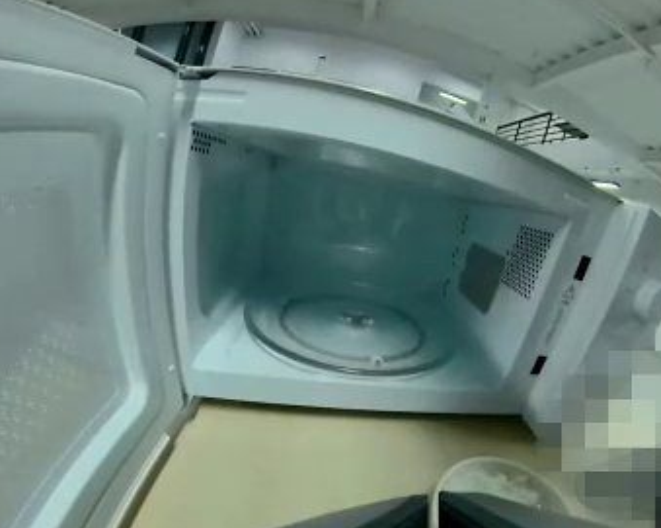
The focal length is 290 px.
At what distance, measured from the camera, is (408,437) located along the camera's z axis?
23.3 cm

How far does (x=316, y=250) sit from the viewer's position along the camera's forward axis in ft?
1.605

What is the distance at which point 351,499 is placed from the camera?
17.1 centimetres

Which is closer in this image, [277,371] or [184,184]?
[184,184]

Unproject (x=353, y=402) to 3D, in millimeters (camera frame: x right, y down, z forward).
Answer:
(16, 122, 246)

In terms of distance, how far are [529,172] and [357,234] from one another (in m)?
0.313

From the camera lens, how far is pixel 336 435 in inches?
9.26

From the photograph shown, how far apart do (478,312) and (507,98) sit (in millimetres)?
3727

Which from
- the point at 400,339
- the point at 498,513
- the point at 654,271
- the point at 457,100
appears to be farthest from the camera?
the point at 457,100

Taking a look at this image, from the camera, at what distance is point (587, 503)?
0.132 meters

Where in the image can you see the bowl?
(498,478)

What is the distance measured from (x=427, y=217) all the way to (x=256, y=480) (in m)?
0.419

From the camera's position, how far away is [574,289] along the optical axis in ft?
0.666

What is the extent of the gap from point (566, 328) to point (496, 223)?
0.521 ft

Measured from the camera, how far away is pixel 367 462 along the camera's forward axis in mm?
205

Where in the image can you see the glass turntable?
(338,330)

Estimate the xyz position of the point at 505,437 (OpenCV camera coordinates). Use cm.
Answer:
(17.3, 17.5, 22.8)

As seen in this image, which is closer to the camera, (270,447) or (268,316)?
(270,447)

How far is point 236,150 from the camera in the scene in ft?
0.959
